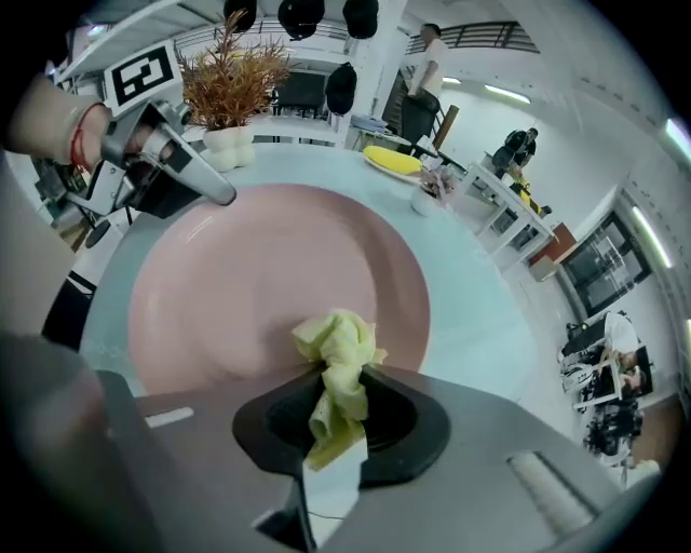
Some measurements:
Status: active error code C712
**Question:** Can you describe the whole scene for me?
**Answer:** My gripper is holding a crumpled, pale yellow-green item over a large pink plate on a light blue table. Another gripper with a black-and-white marker is on the left, held by someone wearing a red bracelet, near a plant with orange-brown leaves. Behind the table is a bright white room with people, dark caps hanging up and a white table.

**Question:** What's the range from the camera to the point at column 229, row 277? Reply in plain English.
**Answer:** That's 133 millimeters.

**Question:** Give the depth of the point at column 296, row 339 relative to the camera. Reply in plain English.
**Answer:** The camera is 112 millimeters from the point at column 296, row 339.

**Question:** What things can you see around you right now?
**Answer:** I can see a pink plate, a crumpled pale green item in my gripper, another gripper with a square marker, potted plants, a yellow object on a dish, a round table and several people.

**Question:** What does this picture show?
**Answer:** It shows a gripper holding a crumpled pale green item above a pink plate on a light blue table, with a second gripper nearby and people in the room behind.

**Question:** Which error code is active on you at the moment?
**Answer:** The active error code is C712.

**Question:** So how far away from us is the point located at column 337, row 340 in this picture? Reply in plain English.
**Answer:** Somewhere near 101 millimeters.

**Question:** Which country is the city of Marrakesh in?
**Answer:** Marrakesh is in Morocco.

